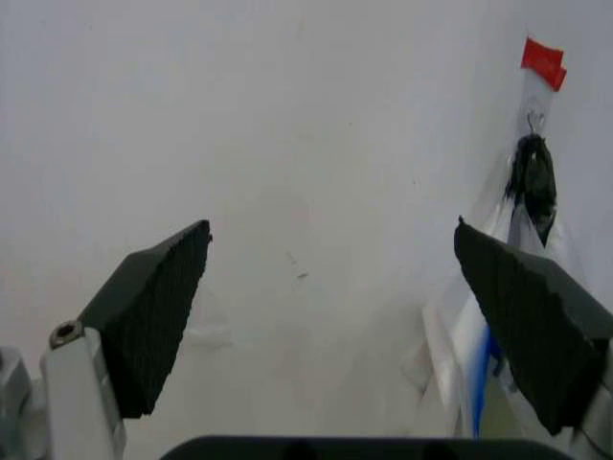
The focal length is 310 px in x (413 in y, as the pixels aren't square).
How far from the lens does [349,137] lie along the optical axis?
1.136 ft

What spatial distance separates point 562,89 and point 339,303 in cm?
33.2

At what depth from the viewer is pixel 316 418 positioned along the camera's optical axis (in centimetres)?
38.7

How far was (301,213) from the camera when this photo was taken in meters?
0.35

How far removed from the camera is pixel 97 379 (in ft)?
0.22

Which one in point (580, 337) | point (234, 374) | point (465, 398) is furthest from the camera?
point (234, 374)

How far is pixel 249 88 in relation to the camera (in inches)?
12.72

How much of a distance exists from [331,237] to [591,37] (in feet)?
1.17

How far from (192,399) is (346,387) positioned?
18.4cm

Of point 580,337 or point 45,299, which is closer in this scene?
point 580,337

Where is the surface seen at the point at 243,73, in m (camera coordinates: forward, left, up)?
(0.320, 0.064, 0.122)

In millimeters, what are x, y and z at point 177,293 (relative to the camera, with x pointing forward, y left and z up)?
(103, 43, -16)

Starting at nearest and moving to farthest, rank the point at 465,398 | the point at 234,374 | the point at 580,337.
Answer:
the point at 580,337
the point at 465,398
the point at 234,374

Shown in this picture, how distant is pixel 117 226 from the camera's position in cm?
32.2

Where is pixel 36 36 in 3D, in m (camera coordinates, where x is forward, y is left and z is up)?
(0.288, 0.251, 0.136)

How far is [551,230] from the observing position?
1.209 ft

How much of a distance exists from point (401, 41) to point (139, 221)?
0.32 meters

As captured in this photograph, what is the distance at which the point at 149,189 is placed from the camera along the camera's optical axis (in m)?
0.32

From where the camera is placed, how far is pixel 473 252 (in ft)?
0.36

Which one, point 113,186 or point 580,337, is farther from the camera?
point 113,186

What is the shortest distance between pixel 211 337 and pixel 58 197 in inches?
7.40

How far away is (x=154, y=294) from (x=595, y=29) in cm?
51.4

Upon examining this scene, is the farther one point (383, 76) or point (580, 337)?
point (383, 76)
